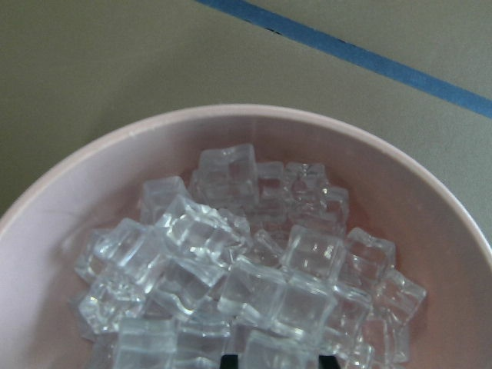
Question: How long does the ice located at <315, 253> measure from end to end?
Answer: 2.8 cm

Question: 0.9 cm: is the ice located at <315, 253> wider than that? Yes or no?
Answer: yes

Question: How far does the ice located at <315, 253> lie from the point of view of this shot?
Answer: 17.0 cm

